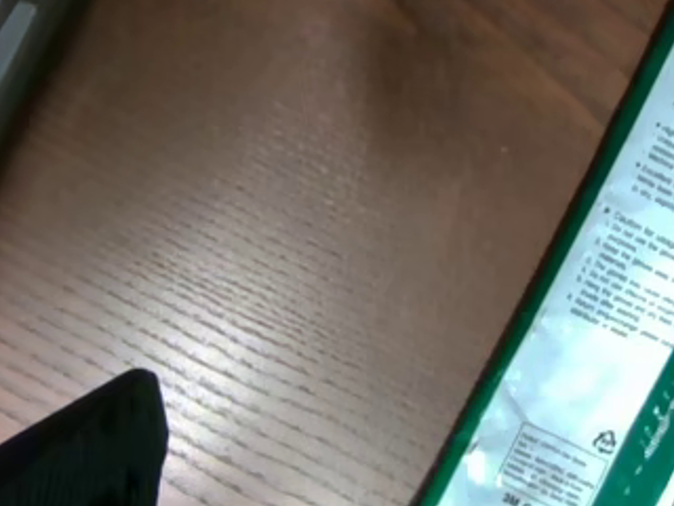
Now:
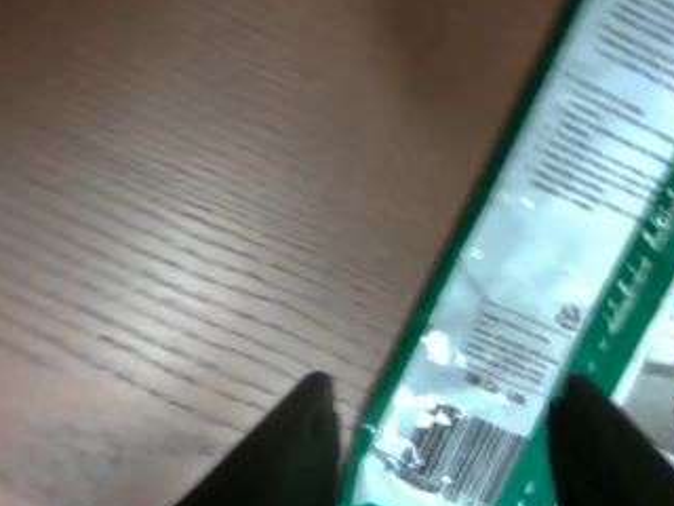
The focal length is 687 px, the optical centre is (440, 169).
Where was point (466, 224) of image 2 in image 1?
[508, 346]
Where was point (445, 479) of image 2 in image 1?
out of view
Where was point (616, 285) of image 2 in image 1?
[652, 412]
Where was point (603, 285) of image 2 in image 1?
[640, 411]
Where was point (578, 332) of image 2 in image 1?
[614, 456]
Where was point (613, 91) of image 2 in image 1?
[649, 226]
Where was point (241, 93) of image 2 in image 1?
[303, 218]
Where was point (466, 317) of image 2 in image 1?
[506, 437]
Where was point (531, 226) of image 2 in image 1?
[570, 351]
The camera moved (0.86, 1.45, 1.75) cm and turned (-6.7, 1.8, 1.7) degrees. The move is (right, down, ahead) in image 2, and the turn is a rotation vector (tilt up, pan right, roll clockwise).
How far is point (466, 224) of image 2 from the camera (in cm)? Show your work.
In image 1: (508, 346)
Lens distortion: small
Without the rotation = (508, 346) rotated by (6.7, -1.8, -1.7) degrees = (489, 260)
Disparity in y = 260 - 224 = 36 px
Pixels from centre = 260 - 169 = 91 px
Depth = (focal length × move down - pixels from centre × move ahead) / disparity = (687 × 1.45 - 91 × 1.75) / 36 = (996.15 - 159.25) / 36 = 836.9 / 36 = 23.2 cm
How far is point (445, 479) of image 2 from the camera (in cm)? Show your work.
In image 1: out of view, so can't triangulate
Estimated depth ≈ 23.2 cm
